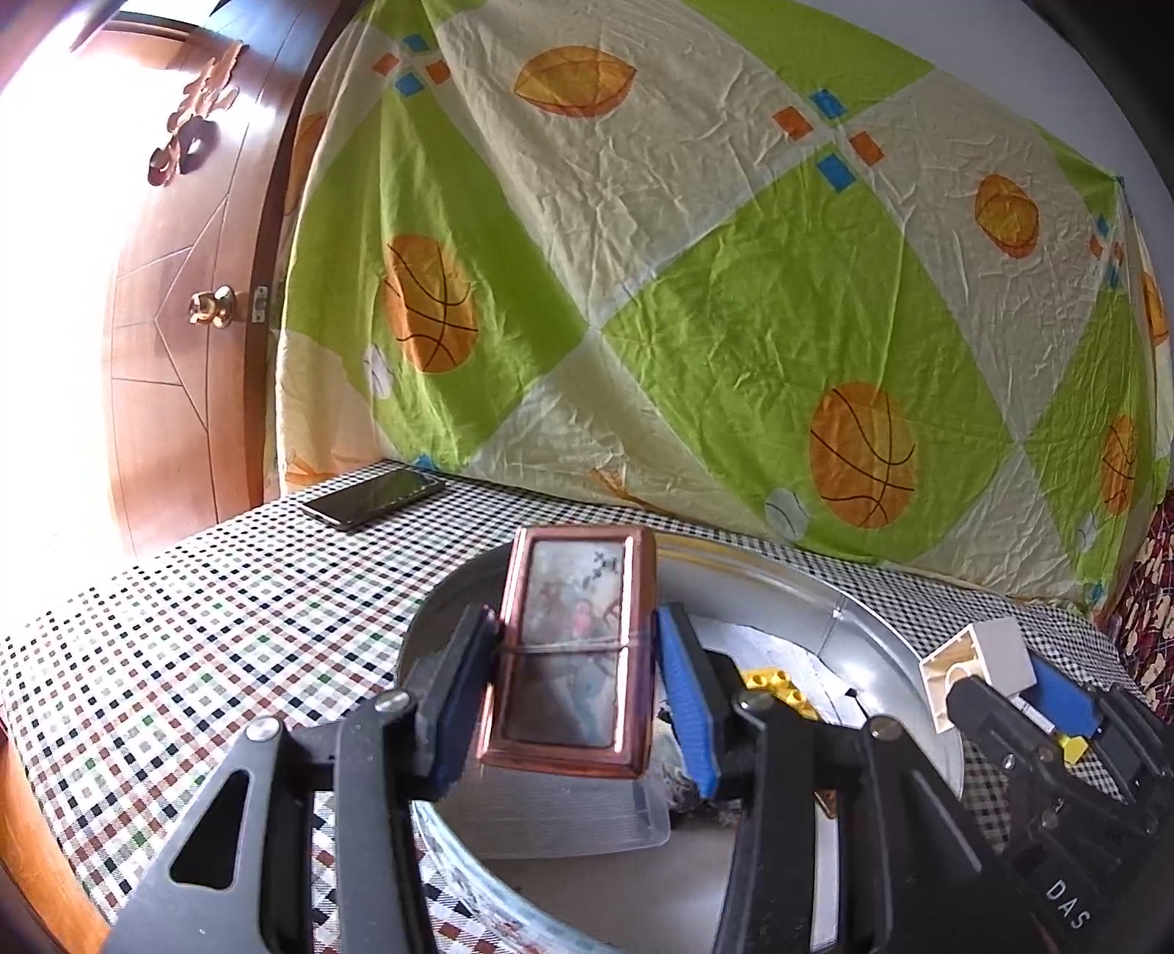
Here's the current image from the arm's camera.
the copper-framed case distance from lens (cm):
10
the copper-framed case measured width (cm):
4
